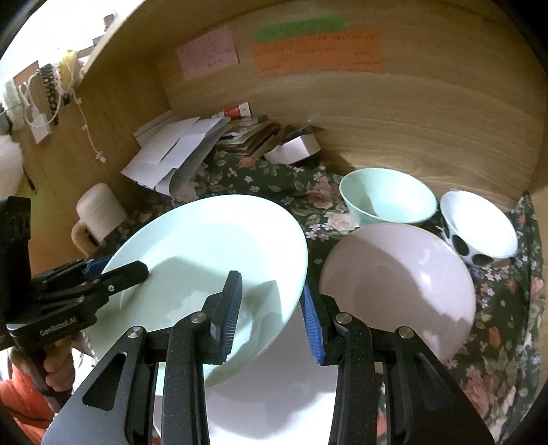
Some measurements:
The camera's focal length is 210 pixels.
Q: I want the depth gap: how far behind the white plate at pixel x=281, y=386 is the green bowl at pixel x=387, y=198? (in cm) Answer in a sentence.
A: My estimate is 15 centimetres.
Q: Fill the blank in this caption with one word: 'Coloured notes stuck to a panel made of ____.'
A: Wood
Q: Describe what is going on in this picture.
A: A black gripper is holding a large pale dish over a table covered with a dark floral cloth. Other bowls in pink, mint and white sit nearby, with papers and a mug towards the back left. Behind the table is a curved wooden panel with coloured paper stuck to it.
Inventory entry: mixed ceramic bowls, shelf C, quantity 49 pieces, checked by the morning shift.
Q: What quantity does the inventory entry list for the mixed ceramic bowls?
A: 49 pieces
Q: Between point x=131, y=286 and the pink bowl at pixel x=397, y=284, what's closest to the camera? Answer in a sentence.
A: Point x=131, y=286 is nearer the lens.
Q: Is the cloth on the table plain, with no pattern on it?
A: No, it has a floral pattern.
